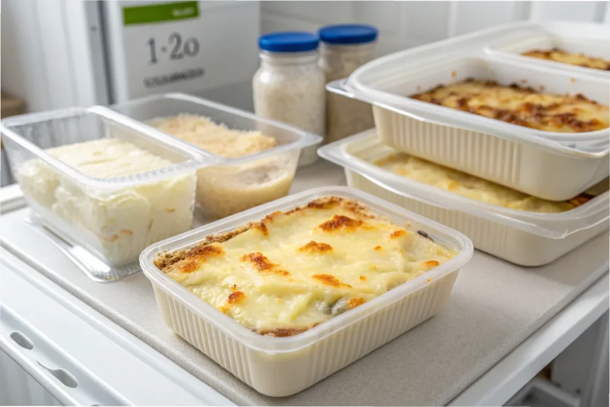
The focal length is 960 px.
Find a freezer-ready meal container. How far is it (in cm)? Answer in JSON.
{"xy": [316, 340], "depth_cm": 48.4}
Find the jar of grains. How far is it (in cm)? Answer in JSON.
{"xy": [291, 84], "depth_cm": 74.1}
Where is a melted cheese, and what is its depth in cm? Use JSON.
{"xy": [304, 266], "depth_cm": 54.7}
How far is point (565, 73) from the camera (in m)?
0.678
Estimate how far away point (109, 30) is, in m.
0.783
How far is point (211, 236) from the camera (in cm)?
57.6
